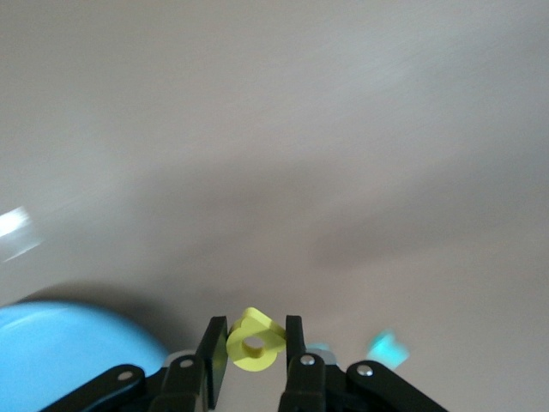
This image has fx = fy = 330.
Query: Could you figure out which of the yellow a-shaped letter and the blue plate is farther away? Answer in a sentence.
Result: It would be the blue plate.
